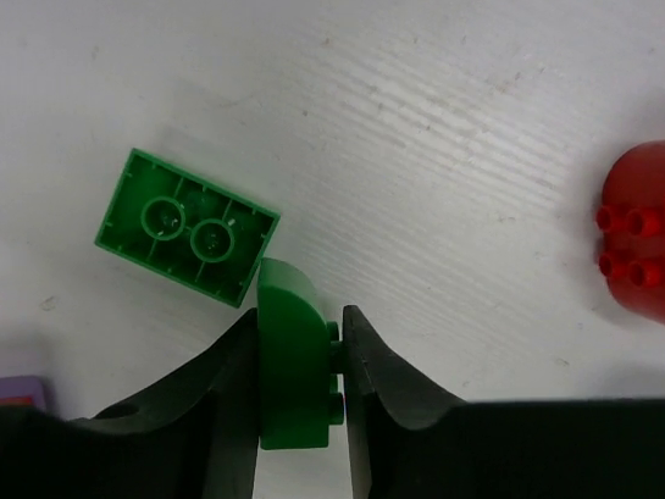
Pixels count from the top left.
the green lego @ (292, 362) distance from viewpoint: 12.6 cm.
farther from viewpoint the point at (465, 394) vs the red round lego @ (661, 239): The point at (465, 394).
direct distance the green lego @ (292, 362)–the red round lego @ (661, 239): 11.5 cm.
camera depth of the point at (122, 115): 15.8 cm.
3D distance between the point at (581, 289) and the point at (392, 282): 6.9 cm.
